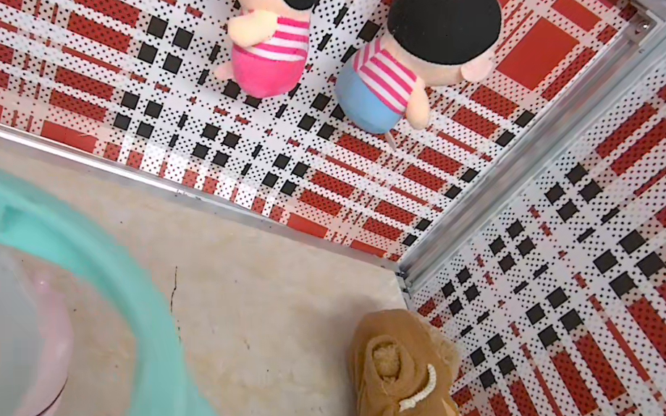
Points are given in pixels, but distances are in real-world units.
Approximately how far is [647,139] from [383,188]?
1.008 feet

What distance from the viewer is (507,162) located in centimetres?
73.9

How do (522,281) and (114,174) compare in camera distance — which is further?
(522,281)

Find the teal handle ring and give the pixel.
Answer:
[151, 384]

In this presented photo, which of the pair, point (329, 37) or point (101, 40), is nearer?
point (101, 40)

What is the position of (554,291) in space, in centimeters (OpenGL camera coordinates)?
(26.5, -9.8, -66.5)

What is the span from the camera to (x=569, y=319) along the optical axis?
2.099ft

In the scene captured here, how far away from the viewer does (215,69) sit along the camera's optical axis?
0.566 m

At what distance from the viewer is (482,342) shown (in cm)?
72.3

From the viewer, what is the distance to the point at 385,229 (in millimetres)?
798

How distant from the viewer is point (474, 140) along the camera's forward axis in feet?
2.365

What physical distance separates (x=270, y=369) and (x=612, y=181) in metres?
0.451

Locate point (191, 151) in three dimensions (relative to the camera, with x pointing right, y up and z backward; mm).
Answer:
(-195, 72, -639)

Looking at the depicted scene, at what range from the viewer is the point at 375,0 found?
552mm

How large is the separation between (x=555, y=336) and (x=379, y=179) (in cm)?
28.7

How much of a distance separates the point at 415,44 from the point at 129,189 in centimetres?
37.2

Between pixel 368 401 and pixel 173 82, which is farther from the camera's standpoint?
pixel 173 82

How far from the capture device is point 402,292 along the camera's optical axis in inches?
31.66
